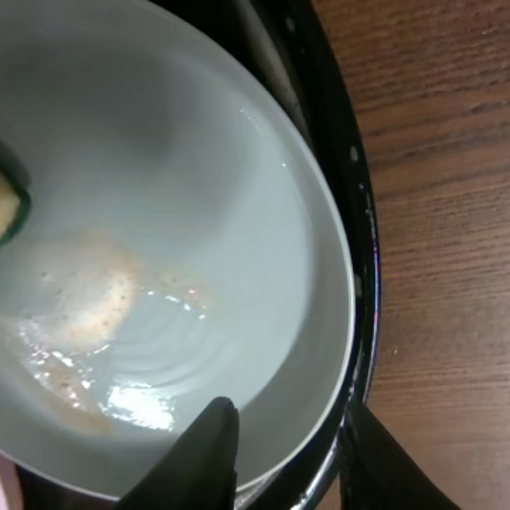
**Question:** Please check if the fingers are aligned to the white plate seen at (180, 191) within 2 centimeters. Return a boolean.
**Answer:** false

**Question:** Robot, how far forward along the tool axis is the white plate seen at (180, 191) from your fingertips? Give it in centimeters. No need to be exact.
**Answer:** 8

